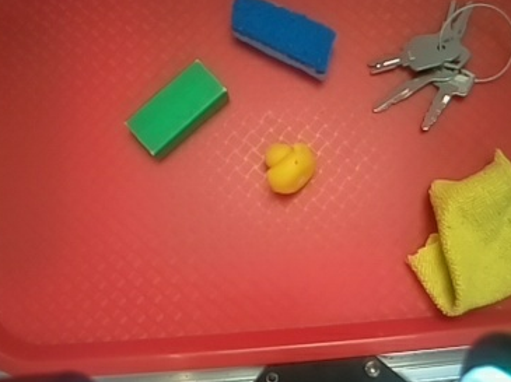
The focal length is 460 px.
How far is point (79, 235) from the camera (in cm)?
28.6
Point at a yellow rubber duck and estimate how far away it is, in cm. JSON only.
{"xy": [290, 167], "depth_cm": 26.4}
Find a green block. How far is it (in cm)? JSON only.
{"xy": [178, 107], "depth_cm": 28.0}
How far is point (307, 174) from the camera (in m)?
0.274
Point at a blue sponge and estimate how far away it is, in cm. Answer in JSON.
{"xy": [284, 32], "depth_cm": 28.1}
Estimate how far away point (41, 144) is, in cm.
28.9
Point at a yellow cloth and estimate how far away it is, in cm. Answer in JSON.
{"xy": [501, 234], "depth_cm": 27.1}
